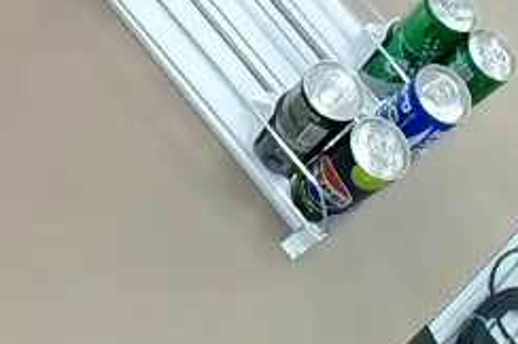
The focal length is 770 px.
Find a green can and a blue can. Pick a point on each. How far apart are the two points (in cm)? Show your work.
Green can: pixel (482, 62), depth ≈ 60.9 cm
Blue can: pixel (432, 105), depth ≈ 57.7 cm
Difference across the image ≈ 7.0 cm
Depth difference = 60.9 − 57.7 = 3.2 cm
Straight-line distance = √(difference across the image² + depth difference²) = √(7.0² + 3.2²) = 7.7 cm
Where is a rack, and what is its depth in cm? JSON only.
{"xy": [223, 1], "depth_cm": 70.6}
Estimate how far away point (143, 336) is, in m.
0.593
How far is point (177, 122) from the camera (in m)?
0.658
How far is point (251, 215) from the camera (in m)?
0.656
